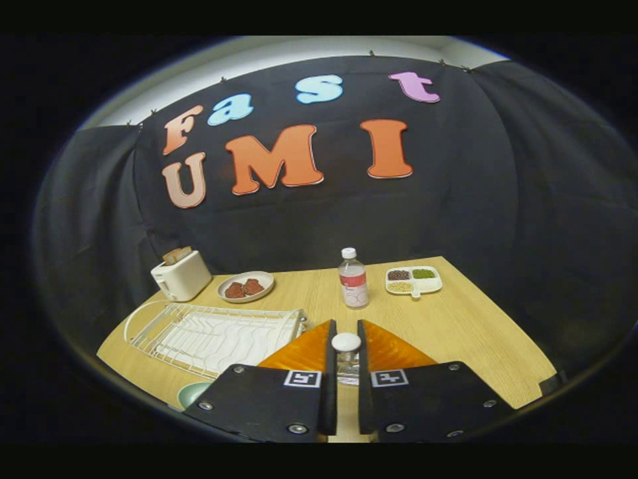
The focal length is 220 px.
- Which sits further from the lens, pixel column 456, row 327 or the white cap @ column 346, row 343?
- pixel column 456, row 327
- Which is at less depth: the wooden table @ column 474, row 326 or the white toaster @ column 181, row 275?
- the wooden table
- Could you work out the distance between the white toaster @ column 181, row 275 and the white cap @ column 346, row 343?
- 72.4 cm
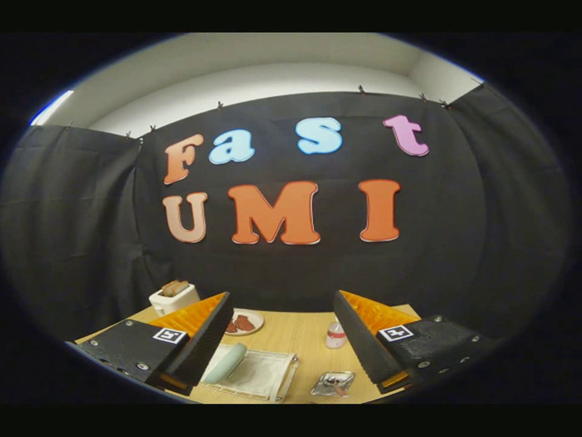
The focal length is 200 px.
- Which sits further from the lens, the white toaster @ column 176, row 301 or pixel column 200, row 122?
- pixel column 200, row 122
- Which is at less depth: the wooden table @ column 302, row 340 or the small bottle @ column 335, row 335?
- the small bottle
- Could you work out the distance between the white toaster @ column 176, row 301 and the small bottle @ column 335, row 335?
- 56.4 cm
